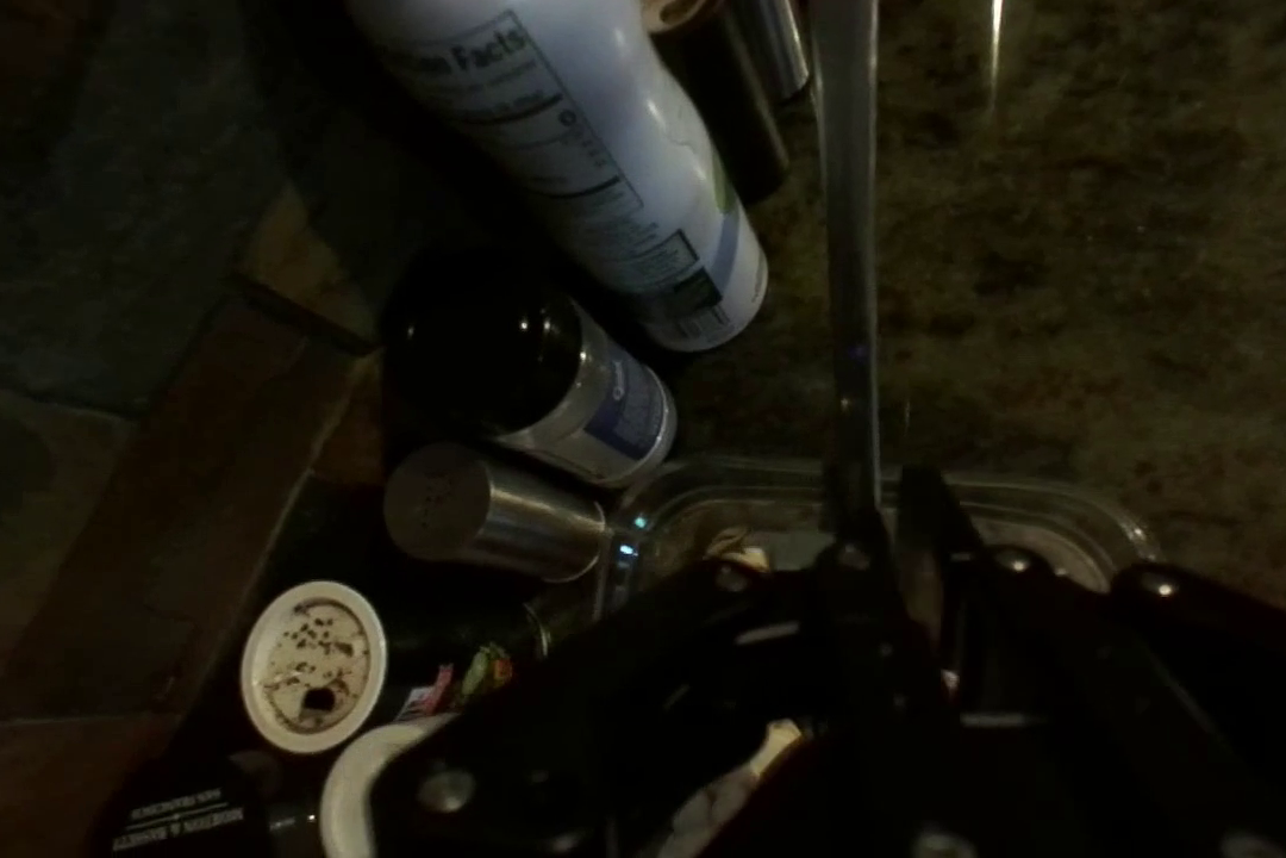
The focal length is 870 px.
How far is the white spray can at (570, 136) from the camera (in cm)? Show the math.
Actual size ≈ 4.6 cm
Endpoints: (515, 192), (657, 52)
Size in pixels = sqrt((657 - 515)^2 + (192 - 52)^2) = 199 px
Depth = focal length * actual size / size in pixels = 870 * 4.6 / 199 = 20.1 cm
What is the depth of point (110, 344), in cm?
16.4
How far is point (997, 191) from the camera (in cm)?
29.7
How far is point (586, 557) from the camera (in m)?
0.289
